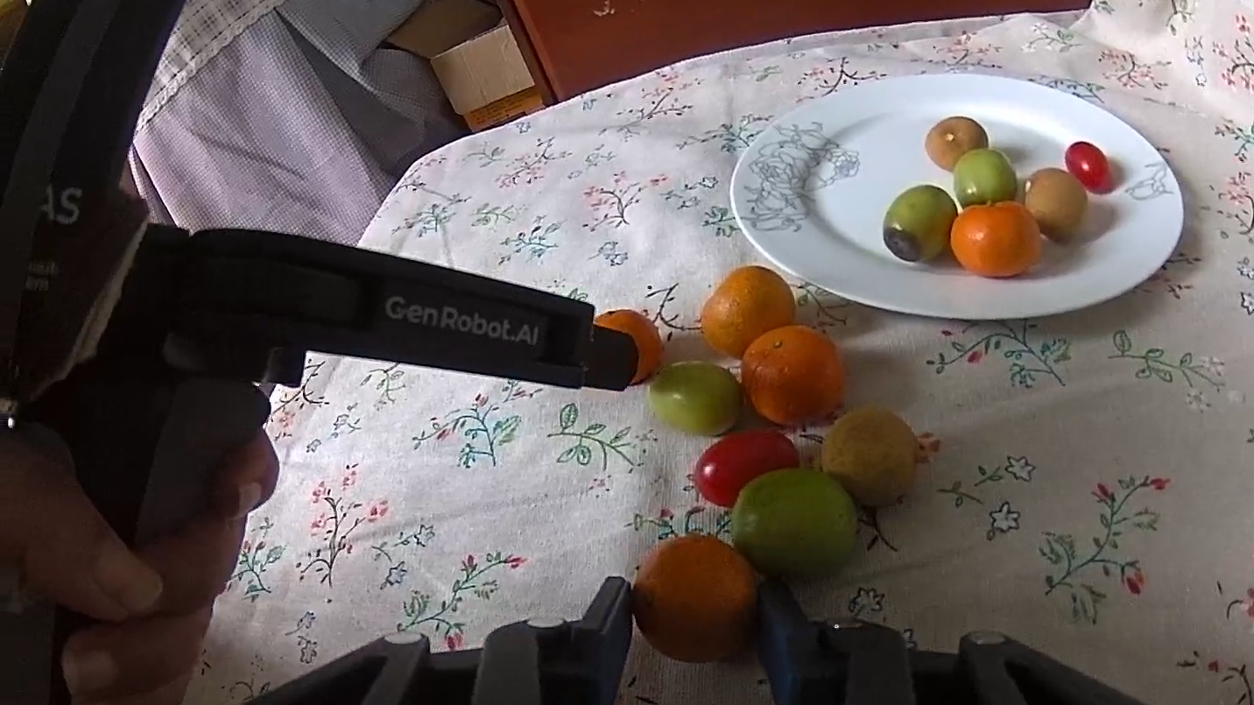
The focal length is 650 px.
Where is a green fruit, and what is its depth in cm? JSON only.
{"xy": [790, 522], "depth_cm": 16.2}
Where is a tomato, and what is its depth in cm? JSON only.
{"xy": [736, 458], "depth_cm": 18.9}
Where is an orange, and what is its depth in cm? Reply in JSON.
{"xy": [693, 588], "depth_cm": 13.5}
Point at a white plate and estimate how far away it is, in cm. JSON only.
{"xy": [820, 178], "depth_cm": 28.6}
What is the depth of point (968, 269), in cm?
21.5
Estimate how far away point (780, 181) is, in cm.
28.1
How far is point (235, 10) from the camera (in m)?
0.39
